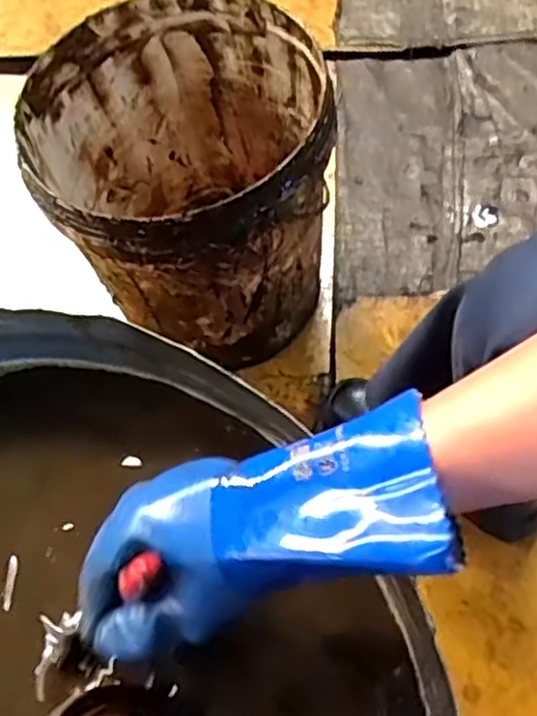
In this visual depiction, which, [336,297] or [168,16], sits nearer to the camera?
[168,16]

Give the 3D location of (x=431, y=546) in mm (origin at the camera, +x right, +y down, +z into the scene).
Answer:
(72, 84, 319)

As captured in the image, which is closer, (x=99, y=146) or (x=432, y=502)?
(x=432, y=502)

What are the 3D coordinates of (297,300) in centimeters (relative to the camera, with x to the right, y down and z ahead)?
(3.3, -6.5, 80.9)

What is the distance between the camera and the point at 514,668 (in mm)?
714

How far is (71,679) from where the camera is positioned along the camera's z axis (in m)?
0.453

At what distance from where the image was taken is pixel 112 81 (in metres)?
0.766

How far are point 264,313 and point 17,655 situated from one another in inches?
16.79

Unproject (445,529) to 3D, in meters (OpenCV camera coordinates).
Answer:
(0.078, 0.076, 0.318)

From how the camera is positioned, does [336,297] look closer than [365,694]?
No

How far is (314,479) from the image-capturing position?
1.146ft

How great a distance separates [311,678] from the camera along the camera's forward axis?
1.490ft

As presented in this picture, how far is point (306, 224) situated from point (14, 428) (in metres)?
0.348

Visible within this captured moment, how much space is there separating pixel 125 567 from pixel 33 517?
6.88 inches

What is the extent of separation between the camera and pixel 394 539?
32.5 cm

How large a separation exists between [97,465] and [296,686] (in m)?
0.206

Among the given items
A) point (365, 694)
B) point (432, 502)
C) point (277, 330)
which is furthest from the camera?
point (277, 330)

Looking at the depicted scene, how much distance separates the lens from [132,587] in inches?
14.09

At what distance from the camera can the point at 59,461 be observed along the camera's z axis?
52.7 centimetres

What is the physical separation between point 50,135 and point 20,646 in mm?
494

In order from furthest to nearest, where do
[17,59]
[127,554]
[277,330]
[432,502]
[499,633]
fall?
1. [17,59]
2. [277,330]
3. [499,633]
4. [127,554]
5. [432,502]

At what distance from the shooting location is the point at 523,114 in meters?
0.960

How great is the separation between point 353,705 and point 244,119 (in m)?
0.627
